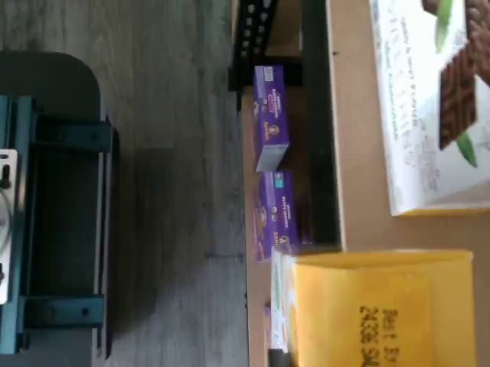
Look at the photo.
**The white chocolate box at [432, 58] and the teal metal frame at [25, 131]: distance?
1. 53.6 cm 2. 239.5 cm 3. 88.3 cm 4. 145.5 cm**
1

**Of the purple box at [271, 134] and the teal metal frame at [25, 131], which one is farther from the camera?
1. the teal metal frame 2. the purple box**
2

